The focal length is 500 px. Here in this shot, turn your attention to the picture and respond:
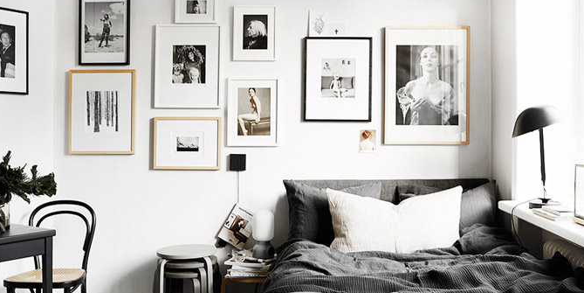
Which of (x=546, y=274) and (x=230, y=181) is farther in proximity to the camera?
(x=230, y=181)

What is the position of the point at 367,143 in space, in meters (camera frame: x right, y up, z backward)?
(0.50, 0.02, -3.32)

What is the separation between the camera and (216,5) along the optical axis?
3313 mm

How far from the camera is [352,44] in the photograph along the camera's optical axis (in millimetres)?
3299

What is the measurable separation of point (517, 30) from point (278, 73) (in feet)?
4.81

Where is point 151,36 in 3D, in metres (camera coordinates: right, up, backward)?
(-0.94, 0.74, -3.34)

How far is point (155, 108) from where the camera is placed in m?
3.33

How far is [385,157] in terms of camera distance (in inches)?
131

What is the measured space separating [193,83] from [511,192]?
6.96 feet

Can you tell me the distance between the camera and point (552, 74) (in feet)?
9.60

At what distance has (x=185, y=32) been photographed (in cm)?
332

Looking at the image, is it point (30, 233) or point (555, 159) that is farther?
point (555, 159)

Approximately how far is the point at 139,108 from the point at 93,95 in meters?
0.32

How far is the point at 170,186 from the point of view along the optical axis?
333 cm

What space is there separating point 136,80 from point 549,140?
260cm

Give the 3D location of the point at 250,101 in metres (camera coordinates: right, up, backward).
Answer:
(-0.27, 0.29, -3.30)

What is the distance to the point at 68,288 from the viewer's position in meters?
2.81

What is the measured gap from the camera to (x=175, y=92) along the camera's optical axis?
3310mm

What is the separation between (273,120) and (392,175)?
0.87m

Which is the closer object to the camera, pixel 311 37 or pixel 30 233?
pixel 30 233

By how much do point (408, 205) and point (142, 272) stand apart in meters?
1.80
